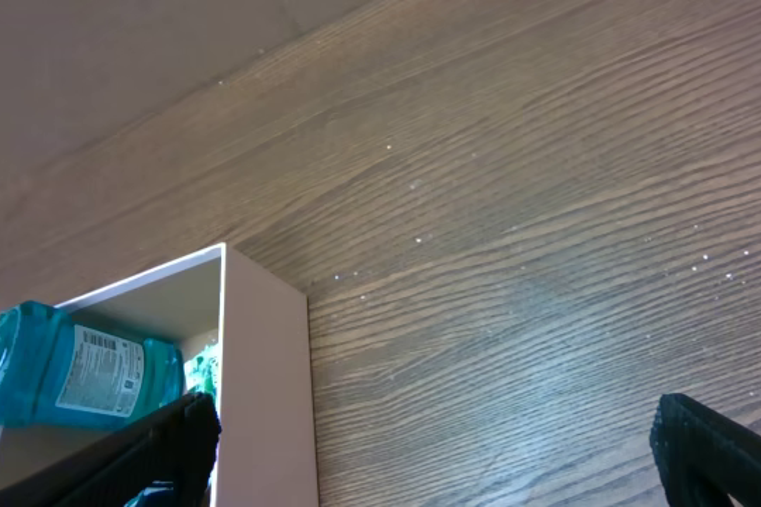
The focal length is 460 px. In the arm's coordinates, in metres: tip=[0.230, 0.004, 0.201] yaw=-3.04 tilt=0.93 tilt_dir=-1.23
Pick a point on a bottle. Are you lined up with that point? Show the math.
Bottle: at (71, 375)
Going straight down, the gripper lands at: (536, 460)
Error right in the image ≈ -0.291 m
Error up in the image ≈ 0.050 m
Image right, in the arm's axes = (cos(yaw), sin(yaw)) = (cos(-3.04), sin(-3.04)) = (-0.995, -0.101)
Image up, in the arm's axes = (-sin(yaw), cos(yaw)) = (0.101, -0.995)
Move = error right · image right + error up · image up = -0.291 · (-0.995, -0.101) + 0.050 · (0.101, -0.995) = (0.295, -0.020) m
Goal = tip + move = (0.230, 0.004) + (0.295, -0.020) = (0.525, -0.016) m
Length of the move = √(0.295² + (-0.020)²) = 0.296 m
Lined up (within 0.02 m)? 0.296 ≥ 0.02, so no
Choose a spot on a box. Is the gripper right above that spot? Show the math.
Box: at (209, 297)
Going straight down, the gripper lands at: (536, 460)
Error right in the image ≈ -0.236 m
Error up in the image ≈ 0.115 m
Image right, in the arm's axes = (cos(yaw), sin(yaw)) = (cos(-3.04), sin(-3.04)) = (-0.995, -0.101)
Image up, in the arm's axes = (-sin(yaw), cos(yaw)) = (0.101, -0.995)
Move = error right · image right + error up · image up = -0.236 · (-0.995, -0.101) + 0.115 · (0.101, -0.995) = (0.246, -0.091) m
Goal = tip + move = (0.230, 0.004) + (0.246, -0.091) = (0.476, -0.087) m
Length of the move = √(0.246² + (-0.091)²) = 0.262 m
Lined up (within 0.02 m)? 0.262 ≥ 0.02, so no
